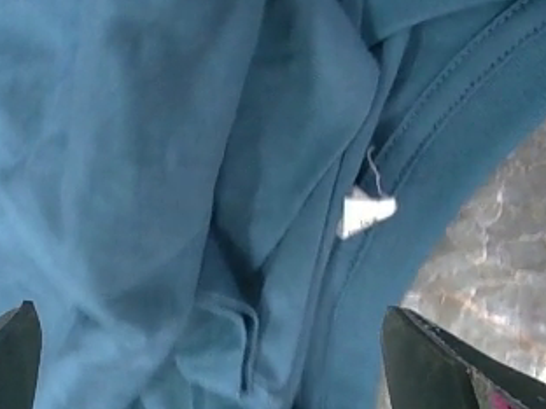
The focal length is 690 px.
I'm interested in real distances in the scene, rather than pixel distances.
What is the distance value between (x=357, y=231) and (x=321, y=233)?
0.49 inches

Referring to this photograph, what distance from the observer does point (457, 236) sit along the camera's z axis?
19.7 cm

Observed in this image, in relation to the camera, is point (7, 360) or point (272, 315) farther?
point (272, 315)

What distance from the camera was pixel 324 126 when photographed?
0.174 m

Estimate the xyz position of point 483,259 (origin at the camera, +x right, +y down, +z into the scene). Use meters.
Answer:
(0.059, 0.016, 0.197)

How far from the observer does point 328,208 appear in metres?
0.185

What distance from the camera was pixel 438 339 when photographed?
12.2 cm

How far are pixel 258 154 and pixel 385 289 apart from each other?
0.178 ft

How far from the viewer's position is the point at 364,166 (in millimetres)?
188

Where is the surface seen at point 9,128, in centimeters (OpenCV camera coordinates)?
(-7.6, -2.2, 19.2)

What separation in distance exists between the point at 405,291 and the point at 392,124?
0.157 ft

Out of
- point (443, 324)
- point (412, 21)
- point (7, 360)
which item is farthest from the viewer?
point (443, 324)

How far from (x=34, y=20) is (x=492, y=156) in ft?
0.421

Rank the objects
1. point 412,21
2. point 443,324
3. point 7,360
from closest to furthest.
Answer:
point 7,360 → point 412,21 → point 443,324

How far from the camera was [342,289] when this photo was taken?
200mm

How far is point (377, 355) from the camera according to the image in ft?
0.664

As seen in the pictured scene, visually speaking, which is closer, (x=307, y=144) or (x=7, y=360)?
(x=7, y=360)

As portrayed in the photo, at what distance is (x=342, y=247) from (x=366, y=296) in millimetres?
17

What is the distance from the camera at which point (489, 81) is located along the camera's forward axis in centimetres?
17.8

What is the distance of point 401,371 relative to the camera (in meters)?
0.135

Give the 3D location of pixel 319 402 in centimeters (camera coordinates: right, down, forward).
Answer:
(1.4, 6.2, 21.4)
